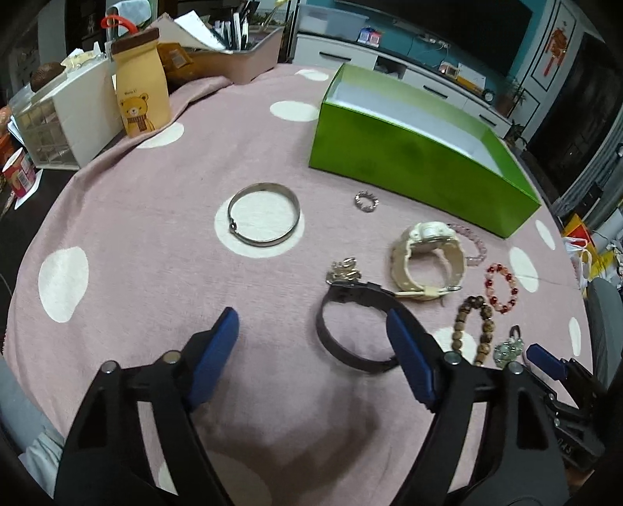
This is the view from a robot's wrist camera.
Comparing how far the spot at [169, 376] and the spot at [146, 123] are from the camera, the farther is the spot at [146, 123].
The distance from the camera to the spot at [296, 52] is 1.334 m.
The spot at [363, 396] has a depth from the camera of 0.128 m.
